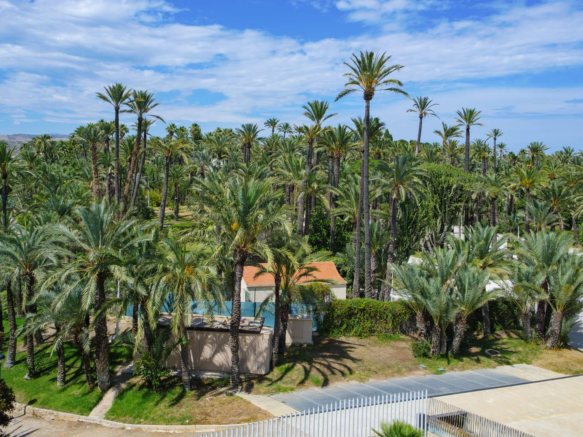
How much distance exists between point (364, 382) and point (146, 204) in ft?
157

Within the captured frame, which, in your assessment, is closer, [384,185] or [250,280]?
[250,280]

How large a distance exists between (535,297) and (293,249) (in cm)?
1326

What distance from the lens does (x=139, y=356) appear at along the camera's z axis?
20.3 metres

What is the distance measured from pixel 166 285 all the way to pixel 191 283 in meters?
0.97

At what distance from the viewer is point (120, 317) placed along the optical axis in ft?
65.4

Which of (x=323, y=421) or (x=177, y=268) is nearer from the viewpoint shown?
(x=323, y=421)

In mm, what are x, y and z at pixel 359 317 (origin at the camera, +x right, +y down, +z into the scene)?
(3730, 5422, 25270)

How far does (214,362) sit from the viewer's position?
20491 millimetres

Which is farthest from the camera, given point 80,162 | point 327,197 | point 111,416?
point 80,162

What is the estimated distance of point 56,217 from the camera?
27427mm

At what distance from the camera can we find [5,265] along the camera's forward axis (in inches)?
809

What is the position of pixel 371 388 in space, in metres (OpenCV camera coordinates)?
(3.30, 7.02, 19.04)

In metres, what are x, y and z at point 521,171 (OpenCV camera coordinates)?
(21.98, -4.49, 44.66)

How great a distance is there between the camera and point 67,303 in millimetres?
19227

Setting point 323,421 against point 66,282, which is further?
point 66,282

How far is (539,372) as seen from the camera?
2169cm

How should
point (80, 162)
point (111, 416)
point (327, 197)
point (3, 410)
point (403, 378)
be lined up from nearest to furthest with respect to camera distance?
point (3, 410), point (111, 416), point (403, 378), point (327, 197), point (80, 162)

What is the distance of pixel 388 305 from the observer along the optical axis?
25502 millimetres

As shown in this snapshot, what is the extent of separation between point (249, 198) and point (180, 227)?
39997 mm

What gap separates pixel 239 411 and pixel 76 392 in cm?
787

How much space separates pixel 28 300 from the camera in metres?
21.9

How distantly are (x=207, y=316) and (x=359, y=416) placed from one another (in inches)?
285
